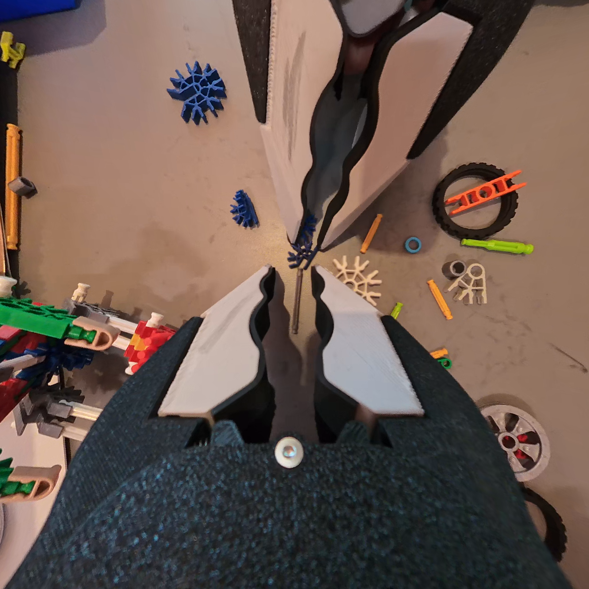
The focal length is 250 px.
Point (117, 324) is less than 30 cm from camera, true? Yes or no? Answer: yes
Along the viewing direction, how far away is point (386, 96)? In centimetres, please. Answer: approximately 9.3 cm
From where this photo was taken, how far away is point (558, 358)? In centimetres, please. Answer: approximately 14.4 cm
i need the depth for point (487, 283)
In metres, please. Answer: approximately 0.149 m
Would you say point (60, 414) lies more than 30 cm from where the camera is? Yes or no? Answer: no
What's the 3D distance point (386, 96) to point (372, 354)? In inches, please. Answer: approximately 3.8 in
